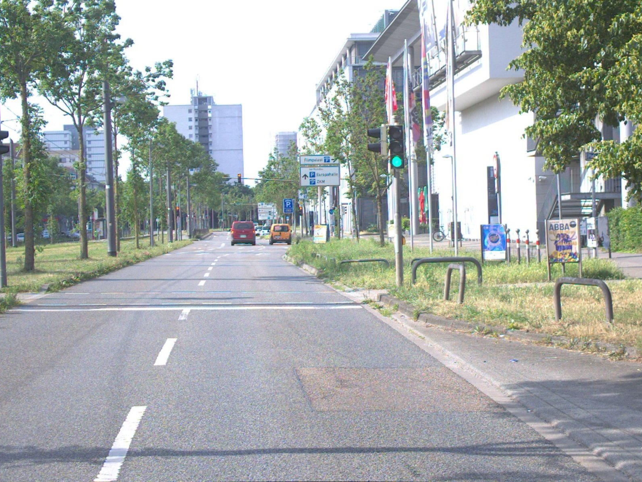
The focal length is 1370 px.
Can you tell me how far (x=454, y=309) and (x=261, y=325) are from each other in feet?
8.78

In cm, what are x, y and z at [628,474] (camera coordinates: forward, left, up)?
(822, -183, -138)

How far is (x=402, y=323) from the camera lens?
19097 millimetres

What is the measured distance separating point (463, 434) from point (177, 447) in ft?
6.75

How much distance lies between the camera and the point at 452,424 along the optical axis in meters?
10.1

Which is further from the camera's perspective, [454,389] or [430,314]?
[430,314]

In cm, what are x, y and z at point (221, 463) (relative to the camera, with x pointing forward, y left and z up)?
(863, 63, -139)

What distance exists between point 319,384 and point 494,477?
14.2 feet

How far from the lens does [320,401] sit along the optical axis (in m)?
11.4

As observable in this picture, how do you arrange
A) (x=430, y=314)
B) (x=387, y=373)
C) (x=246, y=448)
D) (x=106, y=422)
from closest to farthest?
(x=246, y=448)
(x=106, y=422)
(x=387, y=373)
(x=430, y=314)

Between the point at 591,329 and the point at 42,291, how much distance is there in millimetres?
15343

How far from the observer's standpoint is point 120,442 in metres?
9.48

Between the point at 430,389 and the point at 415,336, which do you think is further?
the point at 415,336

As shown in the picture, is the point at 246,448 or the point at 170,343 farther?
the point at 170,343

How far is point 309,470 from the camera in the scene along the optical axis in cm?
834

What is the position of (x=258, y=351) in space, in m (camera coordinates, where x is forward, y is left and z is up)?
(15.39, 0.70, -1.23)

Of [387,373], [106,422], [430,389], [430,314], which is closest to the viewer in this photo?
[106,422]

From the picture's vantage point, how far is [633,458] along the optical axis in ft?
28.1

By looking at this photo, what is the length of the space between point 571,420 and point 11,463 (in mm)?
4081

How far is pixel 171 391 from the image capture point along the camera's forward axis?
12.0 m

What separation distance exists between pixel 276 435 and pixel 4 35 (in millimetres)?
24376

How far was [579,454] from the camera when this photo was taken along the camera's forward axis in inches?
352

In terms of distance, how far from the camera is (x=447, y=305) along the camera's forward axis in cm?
1982
